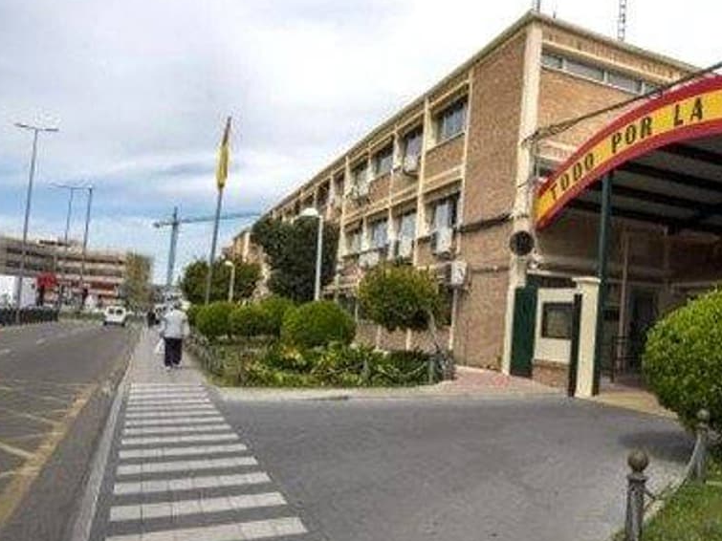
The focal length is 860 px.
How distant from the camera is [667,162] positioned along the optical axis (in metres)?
20.3

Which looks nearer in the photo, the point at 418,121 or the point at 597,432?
the point at 597,432

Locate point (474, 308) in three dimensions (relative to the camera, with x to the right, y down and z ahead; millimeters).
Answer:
(3494, 1156, 26322)

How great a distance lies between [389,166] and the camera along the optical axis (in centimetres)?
3955

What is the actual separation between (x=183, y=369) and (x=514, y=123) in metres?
11.7

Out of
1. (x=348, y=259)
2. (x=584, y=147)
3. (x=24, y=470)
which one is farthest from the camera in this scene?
(x=348, y=259)

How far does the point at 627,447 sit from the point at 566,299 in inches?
354

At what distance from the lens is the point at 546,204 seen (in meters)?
22.7

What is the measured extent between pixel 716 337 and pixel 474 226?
16.4 m

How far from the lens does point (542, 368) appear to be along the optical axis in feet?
72.1

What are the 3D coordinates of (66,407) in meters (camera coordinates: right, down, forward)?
(-5.24, 2.44, 15.62)

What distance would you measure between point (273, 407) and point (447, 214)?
52.6 ft

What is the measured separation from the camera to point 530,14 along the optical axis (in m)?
24.4

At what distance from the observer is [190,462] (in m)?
10.7

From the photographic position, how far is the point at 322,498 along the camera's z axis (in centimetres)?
883

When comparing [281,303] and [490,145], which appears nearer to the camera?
[490,145]

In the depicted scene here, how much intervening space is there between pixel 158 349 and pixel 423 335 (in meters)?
10.7

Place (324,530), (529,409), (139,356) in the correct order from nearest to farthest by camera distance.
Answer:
(324,530) → (529,409) → (139,356)

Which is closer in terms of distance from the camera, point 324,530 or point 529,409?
point 324,530

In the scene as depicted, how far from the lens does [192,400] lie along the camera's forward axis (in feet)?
55.5

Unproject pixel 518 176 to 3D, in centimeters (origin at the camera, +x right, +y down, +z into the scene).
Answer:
(445, -266, 2414)

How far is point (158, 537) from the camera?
735 cm

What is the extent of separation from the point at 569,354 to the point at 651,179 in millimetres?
4969
